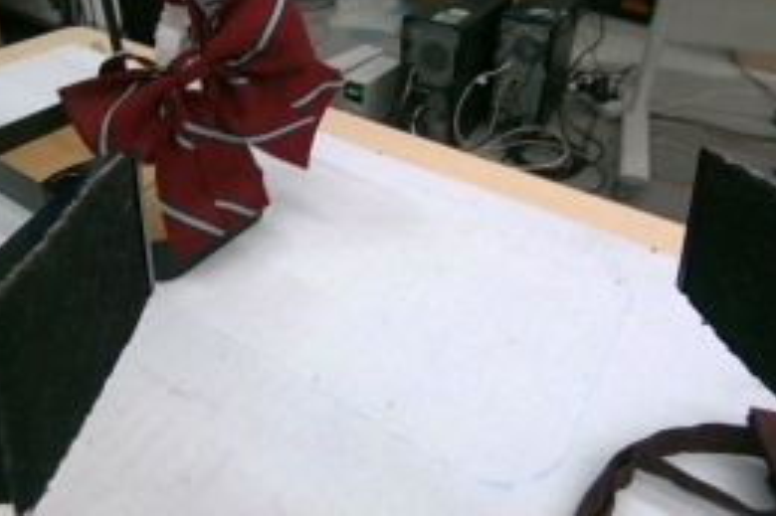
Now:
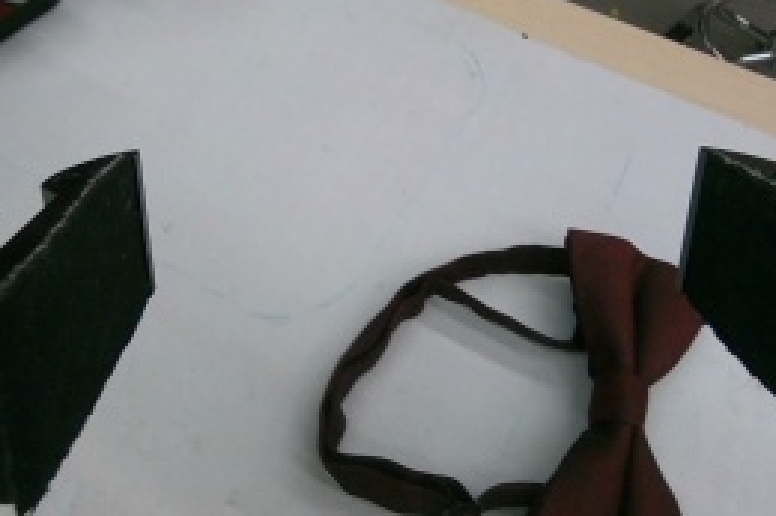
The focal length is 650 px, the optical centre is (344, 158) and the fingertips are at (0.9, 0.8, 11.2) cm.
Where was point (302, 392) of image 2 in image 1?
out of view
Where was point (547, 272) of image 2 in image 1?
[733, 452]
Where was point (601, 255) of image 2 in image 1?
out of view
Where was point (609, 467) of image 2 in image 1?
out of view
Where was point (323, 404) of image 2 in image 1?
out of view
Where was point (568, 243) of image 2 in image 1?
[752, 420]
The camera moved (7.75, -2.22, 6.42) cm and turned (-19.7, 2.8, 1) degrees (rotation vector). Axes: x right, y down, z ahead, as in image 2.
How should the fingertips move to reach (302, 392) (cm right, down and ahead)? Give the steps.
Same point in image 1: out of view, so can't triangulate
Estimated depth ≈ 21.9 cm
Right of the camera = (x − centre x) × depth / focal length = (302 − 344) × 21.9 / 650 = -1.4 cm
Down from the camera = (y − centre y) × depth / focal length = (392 − 158) × 21.9 / 650 = 7.9 cm
Offset = (right, down, depth) − fingertips = (-1.4, 7.9, 21.9) − (0.9, 0.8, 11.2) = (-2.3, 7.1, 10.7) cm
Would the fingertips close on that exact spot? no
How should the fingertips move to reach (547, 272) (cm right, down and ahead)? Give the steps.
Same point in image 1: (733, 452)
Lens distortion: small
With the camera's turn undone = (733, 452) rotated by (19.7, -2.8, -1) degrees = (664, 201)
Parallax in x = 664 − 547 = 117 px
Pixels from centre = 664 − 344 = 320 px
Depth = (focal length × move right − pixels from centre × move ahead) / parallax = (650 × 7.75 − 320 × 6.42) / 117 = (5037.5 − 2054.4) / 117 = 2983.1 / 117 = 25.5 cm
Right of the camera = (x − centre x) × depth / focal length = (547 − 344) × 25.5 / 650 = 8.0 cm
Down from the camera = (y − centre y) × depth / focal length = (272 − 158) × 25.5 / 650 = 4.5 cm
Offset = (right, down, depth) − fingertips = (8.0, 4.5, 25.5) − (0.9, 0.8, 11.2) = (7.1, 3.7, 14.3) cm
Would the fingertips close on that exact spot? no
